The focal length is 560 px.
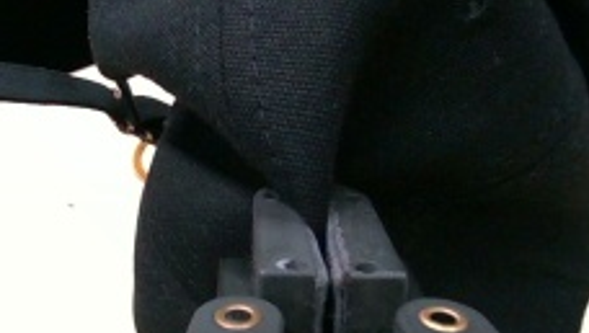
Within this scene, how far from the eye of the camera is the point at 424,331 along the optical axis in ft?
0.225

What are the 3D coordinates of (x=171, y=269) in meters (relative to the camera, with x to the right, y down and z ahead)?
(-0.029, 0.024, 0.128)

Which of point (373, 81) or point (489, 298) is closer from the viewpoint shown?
point (373, 81)

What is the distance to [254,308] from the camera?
71 mm

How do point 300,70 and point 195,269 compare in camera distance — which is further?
point 195,269

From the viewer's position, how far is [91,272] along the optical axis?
0.342m

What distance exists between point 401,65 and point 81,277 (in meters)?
0.296

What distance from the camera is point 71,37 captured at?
127.9 cm

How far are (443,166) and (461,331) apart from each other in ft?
0.161

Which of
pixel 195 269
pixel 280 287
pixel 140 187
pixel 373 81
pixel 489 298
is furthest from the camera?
pixel 140 187

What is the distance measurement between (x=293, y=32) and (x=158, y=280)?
7.4 centimetres

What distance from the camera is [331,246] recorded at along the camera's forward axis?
88mm

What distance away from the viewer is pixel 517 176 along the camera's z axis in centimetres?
11.5

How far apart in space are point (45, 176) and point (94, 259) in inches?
5.66

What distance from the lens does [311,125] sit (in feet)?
0.296

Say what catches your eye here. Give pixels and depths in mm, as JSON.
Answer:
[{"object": "cap", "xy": [375, 55], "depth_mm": 94}]

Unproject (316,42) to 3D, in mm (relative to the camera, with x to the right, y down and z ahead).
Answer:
(3, -19, 87)

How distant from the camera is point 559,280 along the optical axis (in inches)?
5.63
